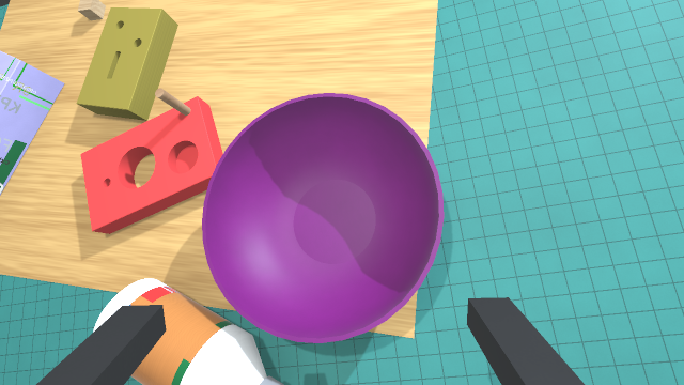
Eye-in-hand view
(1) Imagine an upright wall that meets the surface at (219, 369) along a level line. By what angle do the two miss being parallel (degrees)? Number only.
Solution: 47
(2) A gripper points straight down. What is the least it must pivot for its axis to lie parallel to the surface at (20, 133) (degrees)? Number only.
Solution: 0
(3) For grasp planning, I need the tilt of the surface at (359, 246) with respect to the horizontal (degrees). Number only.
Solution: 1
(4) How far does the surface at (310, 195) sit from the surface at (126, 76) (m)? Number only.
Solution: 0.224
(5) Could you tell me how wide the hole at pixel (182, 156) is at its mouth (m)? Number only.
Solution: 0.031
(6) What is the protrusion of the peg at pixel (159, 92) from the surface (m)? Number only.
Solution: 0.037
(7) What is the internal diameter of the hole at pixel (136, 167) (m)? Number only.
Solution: 0.041
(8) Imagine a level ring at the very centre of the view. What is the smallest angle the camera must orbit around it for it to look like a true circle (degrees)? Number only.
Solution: 20
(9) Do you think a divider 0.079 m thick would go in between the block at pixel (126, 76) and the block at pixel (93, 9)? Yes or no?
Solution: no
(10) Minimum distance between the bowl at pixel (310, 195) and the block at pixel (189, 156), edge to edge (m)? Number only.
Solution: 0.030
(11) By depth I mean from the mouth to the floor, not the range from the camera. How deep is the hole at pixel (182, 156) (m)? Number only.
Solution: 0.012
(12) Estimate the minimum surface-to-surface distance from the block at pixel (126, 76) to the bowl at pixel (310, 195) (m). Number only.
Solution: 0.143
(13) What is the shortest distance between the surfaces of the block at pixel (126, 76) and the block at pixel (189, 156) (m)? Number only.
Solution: 0.016
